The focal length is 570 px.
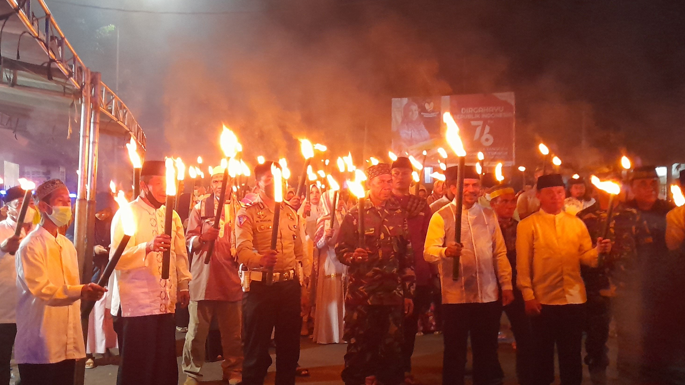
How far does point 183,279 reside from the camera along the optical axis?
502 centimetres

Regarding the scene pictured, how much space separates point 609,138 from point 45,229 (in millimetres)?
21525

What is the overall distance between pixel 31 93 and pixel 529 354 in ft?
32.6

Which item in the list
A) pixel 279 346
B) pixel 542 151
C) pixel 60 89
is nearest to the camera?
pixel 279 346

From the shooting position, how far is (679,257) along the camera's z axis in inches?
113

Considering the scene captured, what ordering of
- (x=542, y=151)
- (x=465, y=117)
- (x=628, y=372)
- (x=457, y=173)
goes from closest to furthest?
1. (x=628, y=372)
2. (x=457, y=173)
3. (x=542, y=151)
4. (x=465, y=117)

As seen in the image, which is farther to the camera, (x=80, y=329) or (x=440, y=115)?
(x=440, y=115)

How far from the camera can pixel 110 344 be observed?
301 inches

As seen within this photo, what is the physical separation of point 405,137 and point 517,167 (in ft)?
16.7

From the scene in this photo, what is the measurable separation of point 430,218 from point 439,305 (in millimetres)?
2784

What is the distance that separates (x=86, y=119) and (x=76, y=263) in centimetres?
383

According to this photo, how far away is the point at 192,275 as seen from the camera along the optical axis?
22.2ft

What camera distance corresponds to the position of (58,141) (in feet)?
53.3

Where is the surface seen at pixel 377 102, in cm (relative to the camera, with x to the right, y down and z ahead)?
(142, -374, 2418)

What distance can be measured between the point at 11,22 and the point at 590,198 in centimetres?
849

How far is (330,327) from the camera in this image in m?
8.89

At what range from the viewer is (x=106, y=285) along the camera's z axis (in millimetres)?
3433

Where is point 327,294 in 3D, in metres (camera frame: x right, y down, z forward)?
(-0.24, 1.58, 8.84)

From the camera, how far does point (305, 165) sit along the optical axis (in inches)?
198

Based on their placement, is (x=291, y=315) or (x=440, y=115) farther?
(x=440, y=115)

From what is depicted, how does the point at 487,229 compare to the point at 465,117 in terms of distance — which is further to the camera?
the point at 465,117

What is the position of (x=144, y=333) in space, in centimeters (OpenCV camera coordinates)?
(-160, 114, 450)

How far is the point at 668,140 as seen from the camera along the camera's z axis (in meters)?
20.5
